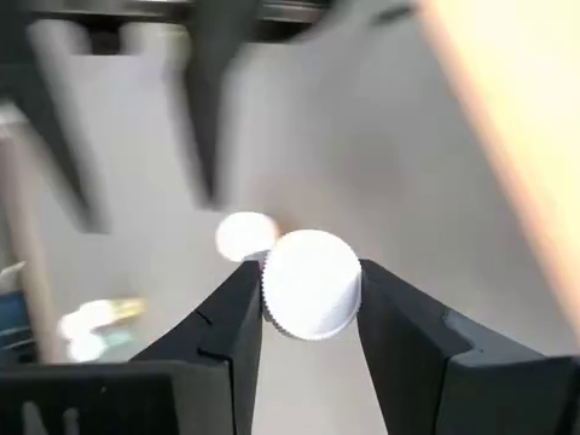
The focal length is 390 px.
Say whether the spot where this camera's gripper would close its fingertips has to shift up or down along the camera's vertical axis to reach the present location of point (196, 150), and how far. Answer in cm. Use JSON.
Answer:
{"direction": "up", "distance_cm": 4.1}

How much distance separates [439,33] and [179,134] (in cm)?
31.0

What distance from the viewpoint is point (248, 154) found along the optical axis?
1.429 feet

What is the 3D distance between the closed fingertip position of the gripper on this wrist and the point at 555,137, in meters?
0.19

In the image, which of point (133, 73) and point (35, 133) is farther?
point (133, 73)

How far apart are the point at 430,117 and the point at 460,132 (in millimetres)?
31

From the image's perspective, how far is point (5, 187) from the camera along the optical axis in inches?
20.95

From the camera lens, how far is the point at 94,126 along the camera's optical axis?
1.634 feet

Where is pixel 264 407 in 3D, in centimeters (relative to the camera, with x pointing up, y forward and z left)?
(-19.4, 40.0, 2.7)

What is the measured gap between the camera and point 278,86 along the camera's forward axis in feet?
1.43

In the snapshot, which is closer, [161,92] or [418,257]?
[418,257]

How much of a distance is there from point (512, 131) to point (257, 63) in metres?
0.30

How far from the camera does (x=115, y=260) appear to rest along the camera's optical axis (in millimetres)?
468

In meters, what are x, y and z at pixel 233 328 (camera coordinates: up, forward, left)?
(-0.019, 0.068, 0.010)

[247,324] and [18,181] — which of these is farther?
[18,181]

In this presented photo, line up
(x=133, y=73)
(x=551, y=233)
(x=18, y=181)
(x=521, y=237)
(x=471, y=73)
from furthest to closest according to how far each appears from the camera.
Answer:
(x=18, y=181) → (x=133, y=73) → (x=521, y=237) → (x=471, y=73) → (x=551, y=233)

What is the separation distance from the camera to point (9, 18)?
10.5cm

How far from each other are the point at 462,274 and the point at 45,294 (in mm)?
490

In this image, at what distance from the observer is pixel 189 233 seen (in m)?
0.44

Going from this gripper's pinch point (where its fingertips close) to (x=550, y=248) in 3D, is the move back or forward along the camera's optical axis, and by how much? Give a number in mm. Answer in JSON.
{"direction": "forward", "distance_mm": 108}

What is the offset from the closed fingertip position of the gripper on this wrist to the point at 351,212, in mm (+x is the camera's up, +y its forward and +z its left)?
(24, 288, -53)

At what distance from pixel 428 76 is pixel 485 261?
0.608ft

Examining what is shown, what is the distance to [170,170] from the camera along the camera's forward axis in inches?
18.09

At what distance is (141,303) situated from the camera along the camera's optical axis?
452mm

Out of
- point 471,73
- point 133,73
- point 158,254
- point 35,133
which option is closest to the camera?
point 35,133

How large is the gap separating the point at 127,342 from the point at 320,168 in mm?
299

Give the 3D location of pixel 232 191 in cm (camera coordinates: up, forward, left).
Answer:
(2.9, 43.6, 6.4)
